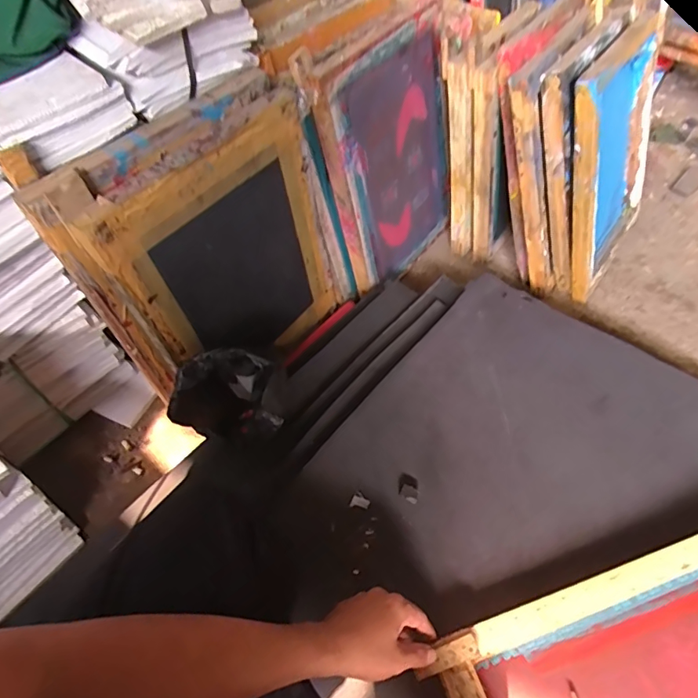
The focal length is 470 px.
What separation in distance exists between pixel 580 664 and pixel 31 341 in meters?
0.86

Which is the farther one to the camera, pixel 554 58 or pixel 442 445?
pixel 554 58

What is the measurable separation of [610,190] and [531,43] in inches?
15.42

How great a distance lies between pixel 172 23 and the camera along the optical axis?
0.57 m

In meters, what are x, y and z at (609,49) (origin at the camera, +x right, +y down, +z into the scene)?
(0.453, -0.518, 0.827)

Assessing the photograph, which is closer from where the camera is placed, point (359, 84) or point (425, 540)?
point (425, 540)

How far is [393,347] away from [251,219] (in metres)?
0.31

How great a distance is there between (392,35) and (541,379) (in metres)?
0.61

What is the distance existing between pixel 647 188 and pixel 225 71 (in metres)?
1.09

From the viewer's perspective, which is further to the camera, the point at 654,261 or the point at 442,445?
the point at 654,261

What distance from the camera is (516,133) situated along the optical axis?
2.724ft

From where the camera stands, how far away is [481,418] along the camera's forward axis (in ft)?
2.39

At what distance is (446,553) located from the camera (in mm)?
619

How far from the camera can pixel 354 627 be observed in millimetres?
454

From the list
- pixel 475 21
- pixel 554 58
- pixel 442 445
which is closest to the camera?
pixel 442 445

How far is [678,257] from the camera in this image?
3.594 feet

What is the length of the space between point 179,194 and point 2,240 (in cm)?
24.8

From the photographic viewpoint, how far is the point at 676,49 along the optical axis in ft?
4.12

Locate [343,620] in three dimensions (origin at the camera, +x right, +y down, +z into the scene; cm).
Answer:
(-0.5, 27.2, 46.3)

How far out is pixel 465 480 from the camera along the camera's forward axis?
67.7 centimetres

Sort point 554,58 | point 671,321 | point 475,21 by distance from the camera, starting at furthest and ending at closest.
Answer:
point 671,321 > point 475,21 > point 554,58

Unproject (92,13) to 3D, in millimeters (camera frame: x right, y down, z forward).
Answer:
(-275, -360, 541)

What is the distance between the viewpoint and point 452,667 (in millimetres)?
502
